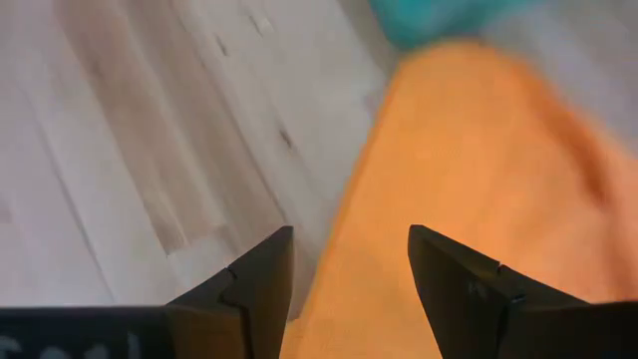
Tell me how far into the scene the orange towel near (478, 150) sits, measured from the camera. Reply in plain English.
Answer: The orange towel near (478, 150) has a depth from the camera of 19.0 centimeters.
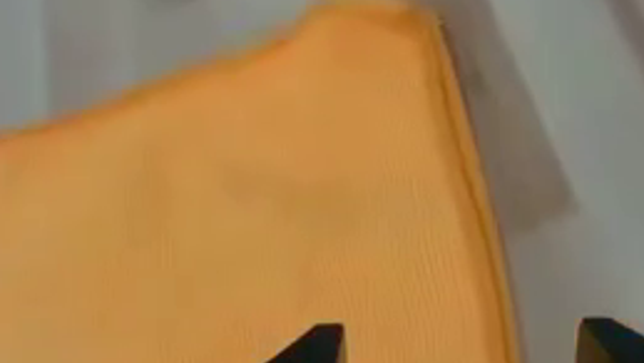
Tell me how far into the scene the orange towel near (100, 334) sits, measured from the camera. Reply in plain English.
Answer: The orange towel near (100, 334) has a depth from the camera of 27.2 centimeters.
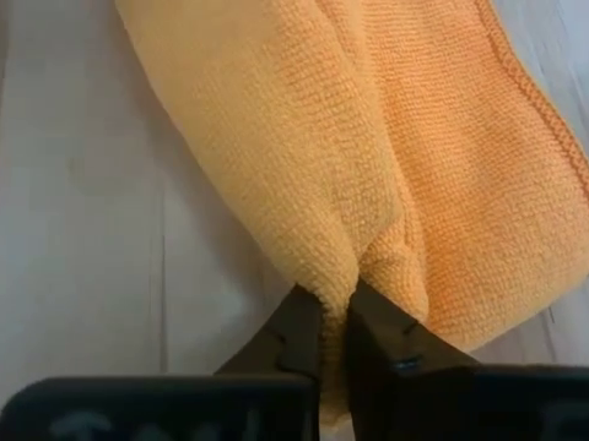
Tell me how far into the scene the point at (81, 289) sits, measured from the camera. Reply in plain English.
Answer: The point at (81, 289) has a depth from the camera of 8.9 centimeters.
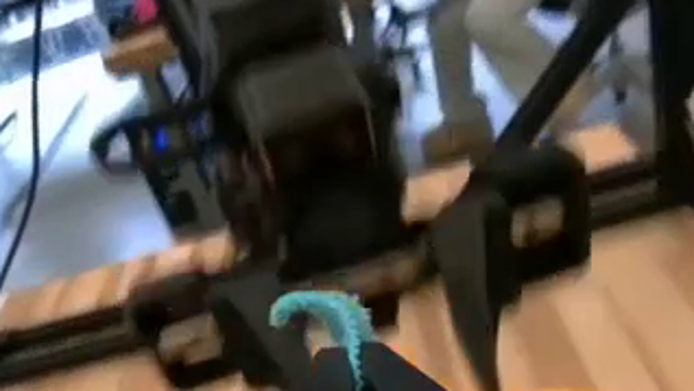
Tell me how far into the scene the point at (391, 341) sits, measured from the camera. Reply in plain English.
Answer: The point at (391, 341) has a depth from the camera of 60.3 centimeters.
